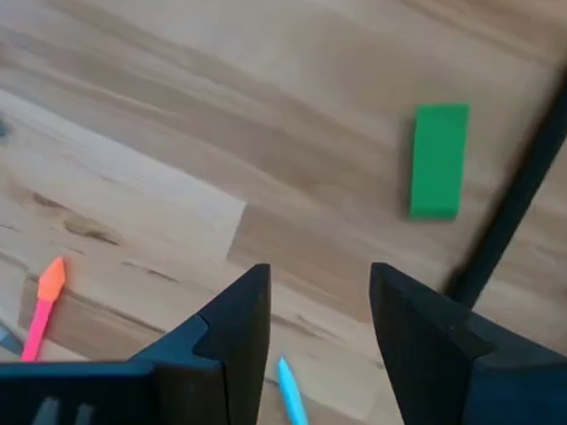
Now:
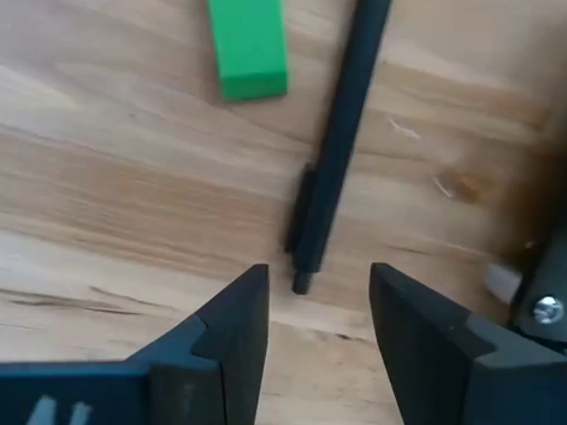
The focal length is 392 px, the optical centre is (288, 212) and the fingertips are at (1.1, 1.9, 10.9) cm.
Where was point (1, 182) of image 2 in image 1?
[263, 245]
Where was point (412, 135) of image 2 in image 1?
[548, 259]
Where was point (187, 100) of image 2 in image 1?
[384, 215]
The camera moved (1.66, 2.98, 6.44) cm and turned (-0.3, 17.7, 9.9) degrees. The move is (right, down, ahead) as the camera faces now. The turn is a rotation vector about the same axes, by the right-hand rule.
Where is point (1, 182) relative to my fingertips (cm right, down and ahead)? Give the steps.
In image 1: (263, 245)
Lens distortion: small
Without the rotation = (263, 245) rotated by (0.3, -17.7, -9.9) degrees = (142, 260)
Shift in x = 142 - 1 = 141 px
Pixels from centre = 142 - 288 = -146 px
Depth = (focal length · move right - pixels from centre · move ahead) / shift = (392 · 1.66 - (-146) · 6.44) / 141 = (650.72 - (-940.24)) / 141 = 1590.96 / 141 = 11.3 cm
Right of the camera = (x - centre x) · depth / focal length = (1 - 288) · 11.3 / 392 = -8.3 cm
Down from the camera = (y - centre y) · depth / focal length = (182 - 212) · 11.3 / 392 = -0.9 cm
Offset = (right, down, depth) - fingertips = (-8.3, -0.9, 11.3) - (1.1, 1.9, 10.9) = (-9.4, -2.8, 0.4) cm
Between the fingers? no
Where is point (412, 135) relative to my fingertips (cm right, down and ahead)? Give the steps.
In image 1: (548, 259)
Lens distortion: small
Without the rotation = (548, 259) rotated by (0.3, -17.7, -9.9) degrees = (403, 221)
Shift in y = 221 - 135 = 86 px
Pixels from centre = 221 - 212 = 9 px
Depth = (focal length · move down - pixels from centre · move ahead) / shift = (392 · 2.98 - 9 · 6.44) / 86 = (1168.16 - 57.96) / 86 = 1110.2 / 86 = 12.9 cm
Right of the camera = (x - centre x) · depth / focal length = (412 - 288) · 12.9 / 392 = 4.1 cm
Down from the camera = (y - centre y) · depth / focal length = (135 - 212) · 12.9 / 392 = -2.5 cm
Offset = (right, down, depth) - fingertips = (4.1, -2.5, 12.9) - (1.1, 1.9, 10.9) = (3.0, -4.4, 2.0) cm
Between the fingers? no
